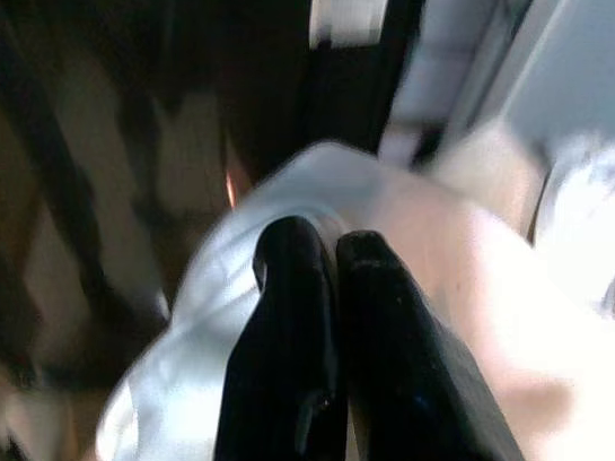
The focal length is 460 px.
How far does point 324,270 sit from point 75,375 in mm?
921

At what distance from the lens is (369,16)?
0.35 m

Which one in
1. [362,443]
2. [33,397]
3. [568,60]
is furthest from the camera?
[33,397]

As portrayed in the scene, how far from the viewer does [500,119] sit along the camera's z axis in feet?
1.20

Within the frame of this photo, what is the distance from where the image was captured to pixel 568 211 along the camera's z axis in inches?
8.06

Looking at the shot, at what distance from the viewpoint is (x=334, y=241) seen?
0.11 metres

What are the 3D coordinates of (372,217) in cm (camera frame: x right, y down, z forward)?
(1.7, -0.3, 12.2)

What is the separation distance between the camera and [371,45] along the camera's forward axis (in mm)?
377

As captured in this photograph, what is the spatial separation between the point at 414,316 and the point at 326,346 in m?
0.01

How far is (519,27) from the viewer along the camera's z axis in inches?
12.10

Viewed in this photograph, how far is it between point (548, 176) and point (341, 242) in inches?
6.59

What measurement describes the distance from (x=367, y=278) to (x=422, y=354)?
17mm

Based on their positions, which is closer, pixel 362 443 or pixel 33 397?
pixel 362 443

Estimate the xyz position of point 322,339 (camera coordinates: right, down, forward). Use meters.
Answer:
(0.002, 0.015, 0.065)

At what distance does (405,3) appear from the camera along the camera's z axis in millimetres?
352

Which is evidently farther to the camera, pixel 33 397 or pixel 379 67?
pixel 33 397

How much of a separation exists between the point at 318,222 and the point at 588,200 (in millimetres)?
153

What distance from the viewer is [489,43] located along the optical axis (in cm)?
34.0

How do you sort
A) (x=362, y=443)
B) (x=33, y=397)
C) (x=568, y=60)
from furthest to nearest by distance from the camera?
(x=33, y=397) > (x=568, y=60) > (x=362, y=443)

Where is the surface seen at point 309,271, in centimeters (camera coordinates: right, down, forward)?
(0.0, 0.7, 7.5)

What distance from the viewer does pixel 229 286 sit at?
0.12 m

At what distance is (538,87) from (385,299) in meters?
0.31
